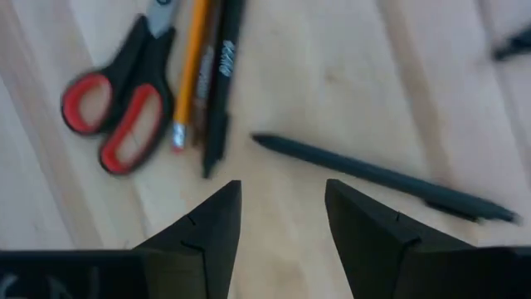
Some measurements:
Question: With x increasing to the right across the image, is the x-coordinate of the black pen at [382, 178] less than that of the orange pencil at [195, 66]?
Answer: no

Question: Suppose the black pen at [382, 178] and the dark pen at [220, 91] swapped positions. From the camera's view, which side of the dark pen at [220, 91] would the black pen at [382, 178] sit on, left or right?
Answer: left

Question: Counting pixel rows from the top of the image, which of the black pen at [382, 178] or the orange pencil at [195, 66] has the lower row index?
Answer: the orange pencil

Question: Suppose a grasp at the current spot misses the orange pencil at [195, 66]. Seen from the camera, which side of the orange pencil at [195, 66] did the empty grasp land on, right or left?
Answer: right

